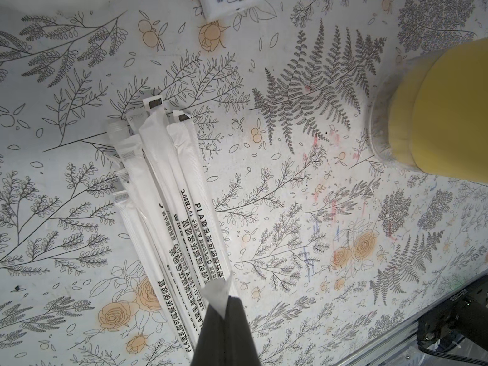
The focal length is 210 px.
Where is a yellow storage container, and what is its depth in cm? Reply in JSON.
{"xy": [452, 106], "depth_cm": 15.9}
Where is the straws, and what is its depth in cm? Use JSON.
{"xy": [175, 200], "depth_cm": 17.2}
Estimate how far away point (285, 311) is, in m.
0.260
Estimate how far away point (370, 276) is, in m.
0.299
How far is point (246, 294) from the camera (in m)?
0.233
